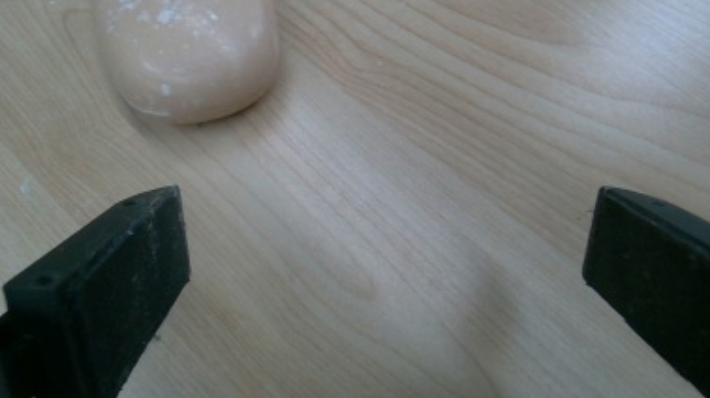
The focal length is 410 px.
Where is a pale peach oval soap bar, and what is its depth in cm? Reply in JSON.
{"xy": [183, 4], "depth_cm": 12.3}
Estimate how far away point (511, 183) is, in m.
0.134
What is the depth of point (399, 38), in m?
0.157
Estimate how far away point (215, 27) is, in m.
0.122
